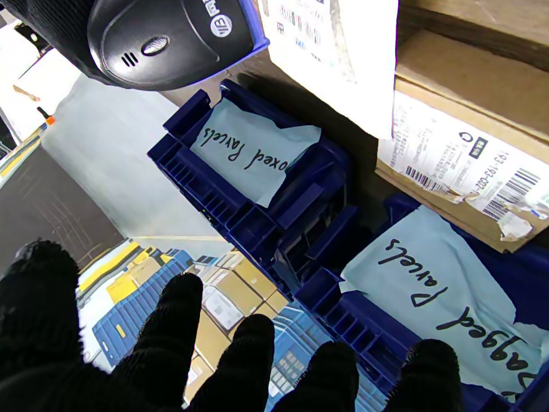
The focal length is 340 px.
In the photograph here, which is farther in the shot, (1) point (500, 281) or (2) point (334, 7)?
(1) point (500, 281)

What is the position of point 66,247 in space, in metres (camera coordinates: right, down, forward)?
(-0.489, 0.097, 0.741)

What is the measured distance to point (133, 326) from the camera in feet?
1.946

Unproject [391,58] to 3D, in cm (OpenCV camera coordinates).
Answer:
(5.7, -7.3, 17.9)

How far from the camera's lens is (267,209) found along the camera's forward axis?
13.12 inches

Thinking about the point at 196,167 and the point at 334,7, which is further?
the point at 196,167

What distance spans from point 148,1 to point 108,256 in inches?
25.65

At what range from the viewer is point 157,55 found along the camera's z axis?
175mm

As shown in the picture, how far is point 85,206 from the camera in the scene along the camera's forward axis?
31.20 inches

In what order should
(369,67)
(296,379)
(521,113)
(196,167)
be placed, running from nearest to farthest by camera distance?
(521,113) < (369,67) < (196,167) < (296,379)

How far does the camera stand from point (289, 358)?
1.711 ft

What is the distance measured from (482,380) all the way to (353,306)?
0.288 feet

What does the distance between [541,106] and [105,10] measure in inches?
8.19

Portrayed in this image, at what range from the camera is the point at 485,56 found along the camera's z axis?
7.13 inches

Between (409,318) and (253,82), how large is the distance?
28.9 cm

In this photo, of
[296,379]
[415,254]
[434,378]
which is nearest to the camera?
[434,378]

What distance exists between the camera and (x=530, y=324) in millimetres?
235

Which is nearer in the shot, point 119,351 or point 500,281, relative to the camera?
point 500,281

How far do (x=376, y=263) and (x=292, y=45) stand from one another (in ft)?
0.594

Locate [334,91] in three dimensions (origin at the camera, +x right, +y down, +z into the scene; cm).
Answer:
(3.8, -7.5, 23.0)

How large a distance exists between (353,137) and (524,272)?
0.164 meters

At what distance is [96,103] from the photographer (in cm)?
96.1

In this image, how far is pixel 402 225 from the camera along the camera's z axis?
11.74 inches
